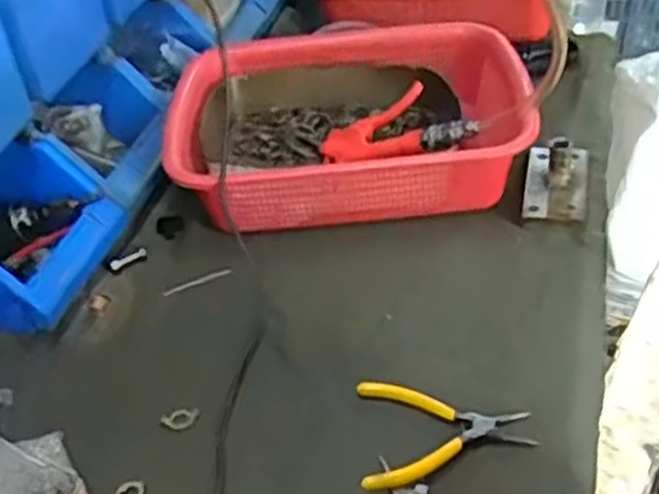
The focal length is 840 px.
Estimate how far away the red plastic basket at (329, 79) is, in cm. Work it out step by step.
Opposite edges: (161, 146), (540, 109)
Real size parallel to the image plane: about 39.6 cm
Size in pixels = sqrt((540 - 161)^2 + (146 - 109)^2) = 381 px
Depth = focal length * real size / size in pixels = 840 * 39.6 / 381 = 87.3 cm
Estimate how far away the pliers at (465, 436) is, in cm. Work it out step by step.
Opposite edges: (356, 386), (537, 443)
Real size parallel to the image plane: about 14.3 cm
Size in pixels = sqrt((537 - 356)^2 + (443 - 386)^2) = 190 px
Depth = focal length * real size / size in pixels = 840 * 14.3 / 190 = 63.2 cm
